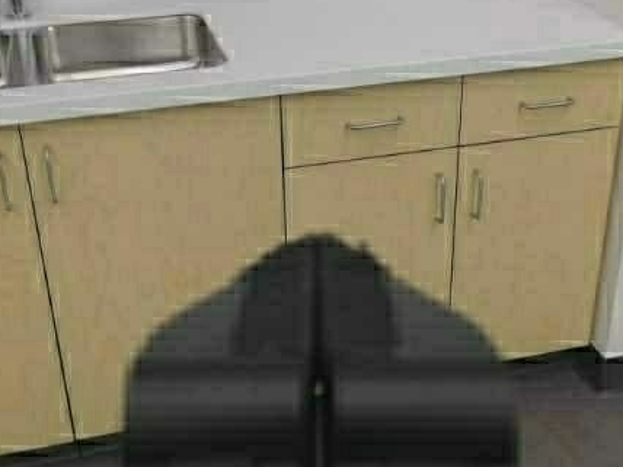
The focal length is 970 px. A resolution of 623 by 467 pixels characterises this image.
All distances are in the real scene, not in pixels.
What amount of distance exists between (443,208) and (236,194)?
1.274 ft

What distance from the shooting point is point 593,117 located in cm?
177.4

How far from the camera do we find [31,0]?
1.952 meters

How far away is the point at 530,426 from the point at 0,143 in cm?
114.2

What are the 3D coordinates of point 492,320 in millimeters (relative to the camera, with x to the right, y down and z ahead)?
(363, 175, 1939)

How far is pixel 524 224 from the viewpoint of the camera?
1854mm

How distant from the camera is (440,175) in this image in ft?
5.760

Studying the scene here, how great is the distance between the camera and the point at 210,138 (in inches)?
63.71

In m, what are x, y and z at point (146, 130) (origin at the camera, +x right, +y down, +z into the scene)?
(-0.268, -0.168, 1.585)

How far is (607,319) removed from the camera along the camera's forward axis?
77.55 inches

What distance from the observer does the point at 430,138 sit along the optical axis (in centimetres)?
171.4

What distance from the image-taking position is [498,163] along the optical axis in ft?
5.820

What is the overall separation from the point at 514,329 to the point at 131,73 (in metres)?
0.927

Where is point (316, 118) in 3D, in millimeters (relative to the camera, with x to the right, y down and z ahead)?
(9, -195, 1644)

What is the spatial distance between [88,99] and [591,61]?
2.871ft

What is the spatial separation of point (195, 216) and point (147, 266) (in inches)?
5.04

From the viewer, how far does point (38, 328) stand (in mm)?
1720

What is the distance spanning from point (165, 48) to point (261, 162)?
42.9 centimetres
